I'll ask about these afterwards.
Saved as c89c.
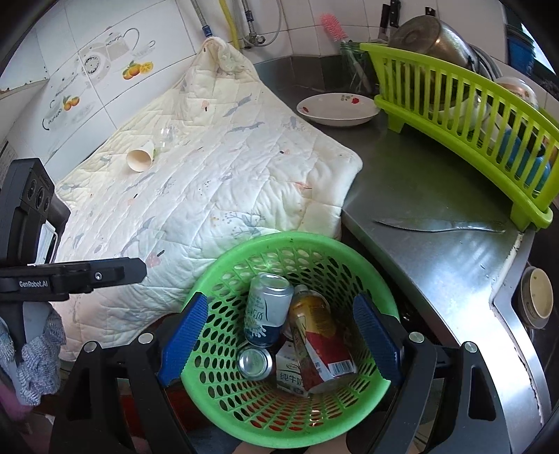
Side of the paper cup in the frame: left.
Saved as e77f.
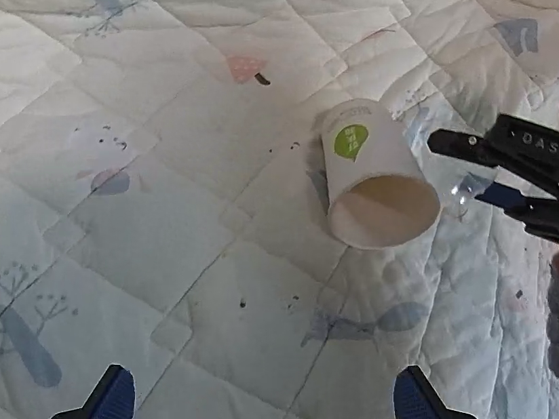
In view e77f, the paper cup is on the right.
